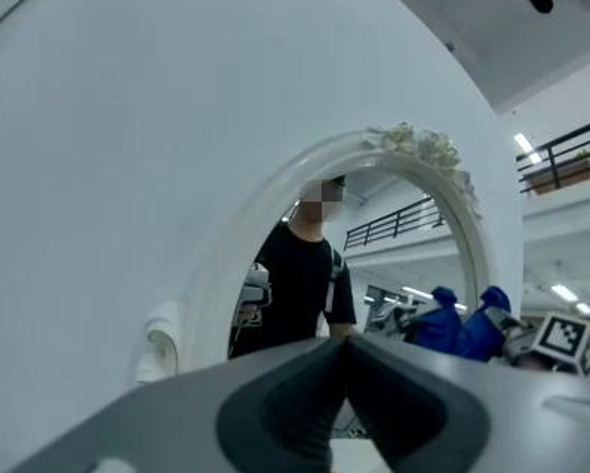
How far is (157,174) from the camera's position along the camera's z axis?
0.249m

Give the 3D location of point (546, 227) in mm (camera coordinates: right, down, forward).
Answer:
(2691, -58, 1499)

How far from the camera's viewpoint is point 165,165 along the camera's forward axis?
0.252 meters

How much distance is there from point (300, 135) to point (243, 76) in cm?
13.3

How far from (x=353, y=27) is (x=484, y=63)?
4543mm

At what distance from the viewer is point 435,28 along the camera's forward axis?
8.045ft

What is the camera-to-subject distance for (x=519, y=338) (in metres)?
0.200

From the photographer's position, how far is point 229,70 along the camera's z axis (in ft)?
0.960

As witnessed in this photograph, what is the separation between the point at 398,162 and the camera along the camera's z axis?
0.344m

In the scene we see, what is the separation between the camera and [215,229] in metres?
0.260

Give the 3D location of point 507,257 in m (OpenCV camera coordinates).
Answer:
(0.571, 0.066, 0.441)

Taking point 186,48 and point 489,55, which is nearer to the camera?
point 186,48

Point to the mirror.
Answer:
(349,276)

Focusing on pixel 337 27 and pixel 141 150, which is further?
pixel 337 27

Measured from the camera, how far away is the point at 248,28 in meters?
0.322

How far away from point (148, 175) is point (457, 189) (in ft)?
1.635

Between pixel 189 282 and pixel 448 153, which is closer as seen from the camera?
pixel 189 282

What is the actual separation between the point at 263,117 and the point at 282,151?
0.060 meters
